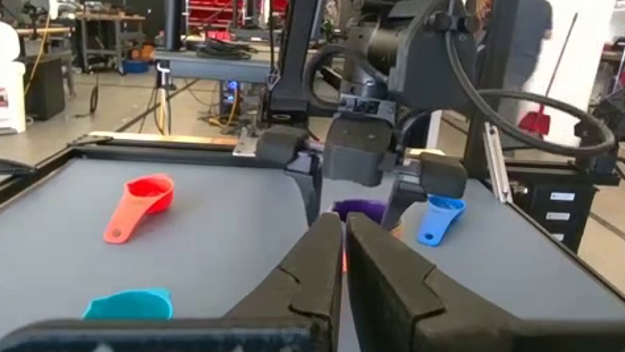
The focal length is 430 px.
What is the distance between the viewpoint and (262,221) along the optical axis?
0.565 metres

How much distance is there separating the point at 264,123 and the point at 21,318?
1.522 feet

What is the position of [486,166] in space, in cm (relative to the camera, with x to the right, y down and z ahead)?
(31.2, -1.8, 76.9)

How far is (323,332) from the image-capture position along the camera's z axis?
0.119 ft

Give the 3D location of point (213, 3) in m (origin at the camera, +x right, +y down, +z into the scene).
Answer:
(-1.021, -1.775, 4.296)

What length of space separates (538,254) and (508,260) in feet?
0.170

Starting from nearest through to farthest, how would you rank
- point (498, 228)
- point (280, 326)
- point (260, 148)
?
point (280, 326), point (260, 148), point (498, 228)

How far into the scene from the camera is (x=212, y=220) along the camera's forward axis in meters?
0.558

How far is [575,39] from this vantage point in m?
3.536

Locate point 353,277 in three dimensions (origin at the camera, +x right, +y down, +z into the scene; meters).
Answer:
(0.009, 0.021, 0.092)

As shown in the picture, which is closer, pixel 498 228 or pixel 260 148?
pixel 260 148

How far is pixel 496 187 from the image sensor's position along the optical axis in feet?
2.355

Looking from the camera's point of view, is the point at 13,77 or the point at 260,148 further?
the point at 13,77

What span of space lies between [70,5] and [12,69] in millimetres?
1637

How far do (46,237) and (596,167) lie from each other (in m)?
0.909

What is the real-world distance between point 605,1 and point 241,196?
13.313ft

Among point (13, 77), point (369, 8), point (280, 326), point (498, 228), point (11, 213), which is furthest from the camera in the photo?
point (13, 77)

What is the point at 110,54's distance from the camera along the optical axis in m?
4.955

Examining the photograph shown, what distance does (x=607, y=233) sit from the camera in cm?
265.4

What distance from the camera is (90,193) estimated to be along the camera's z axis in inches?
23.76

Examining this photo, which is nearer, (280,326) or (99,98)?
(280,326)

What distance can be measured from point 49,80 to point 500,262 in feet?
14.230

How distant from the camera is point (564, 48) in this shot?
3.562 m
